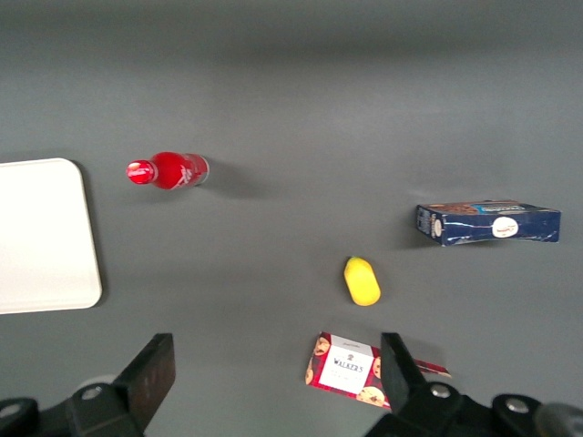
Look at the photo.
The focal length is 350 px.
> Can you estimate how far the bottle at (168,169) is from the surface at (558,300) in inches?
26.1 inches.
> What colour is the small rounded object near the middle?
It is yellow.
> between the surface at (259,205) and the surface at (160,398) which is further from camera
The surface at (259,205).
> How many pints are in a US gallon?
There are eight pints in a US gallon.
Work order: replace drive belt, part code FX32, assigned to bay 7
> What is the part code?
FX32
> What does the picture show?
A plain grey surface holds a small bottle, two printed boxes, a rounded object and a pale flat tray, with dark gripper parts at the bottom edge.
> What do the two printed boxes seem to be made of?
They seem to be made of cardboard.
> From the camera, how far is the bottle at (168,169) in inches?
16.8 inches.
